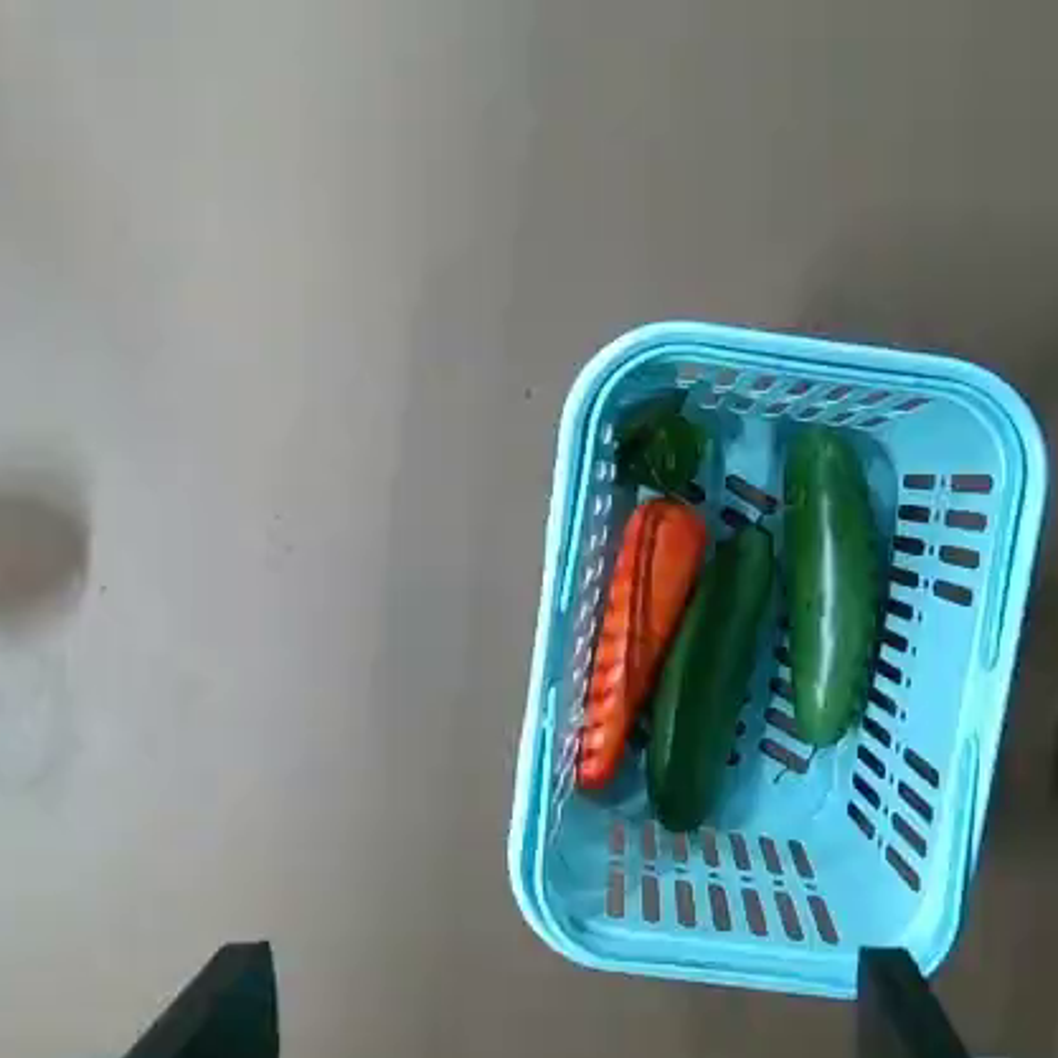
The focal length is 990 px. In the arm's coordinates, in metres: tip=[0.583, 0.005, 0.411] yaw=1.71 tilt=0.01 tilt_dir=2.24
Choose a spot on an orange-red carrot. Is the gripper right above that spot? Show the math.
Orange-red carrot: pixel (633, 630)
Going straight down, the gripper lands at: (609, 634)
Gap right in the picture ≈ 0.012 m
Gap up in the picture ≈ 0.003 m
Picture right, in the arm's axes = (cos(yaw), sin(yaw)) = (cos(1.71), sin(1.71)) = (-0.139, 0.990)
Picture up, in the arm's axes = (-sin(yaw), cos(yaw)) = (-0.990, -0.139)
Move = gap right × picture right + gap up × picture up = 0.012 × (-0.139, 0.990) + 0.003 × (-0.990, -0.139) = (-0.005, 0.011) m
Goal = tip + move = (0.583, 0.005) + (-0.005, 0.011) = (0.578, 0.016) m
Length of the move = √((-0.005)² + 0.011²) = 0.012 m
Lined up (within 0.02 m)? 0.012 < 0.02, so yes
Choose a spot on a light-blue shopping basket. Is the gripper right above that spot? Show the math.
Light-blue shopping basket: pixel (724, 896)
Going straight down, the gripper lands at: (609, 634)
Gap right in the picture ≈ 0.056 m
Gap up in the picture ≈ -0.123 m
Picture right, in the arm's axes = (cos(yaw), sin(yaw)) = (cos(1.71), sin(1.71)) = (-0.139, 0.990)
Picture up, in the arm's axes = (-sin(yaw), cos(yaw)) = (-0.990, -0.139)
Move = gap right × picture right + gap up × picture up = 0.056 × (-0.139, 0.990) + (-0.123) × (-0.990, -0.139) = (0.114, 0.073) m
Goal = tip + move = (0.583, 0.005) + (0.114, 0.073) = (0.697, 0.078) m
Length of the move = √(0.114² + 0.073²) = 0.135 m
Lined up (within 0.02 m)? 0.135 ≥ 0.02, so no
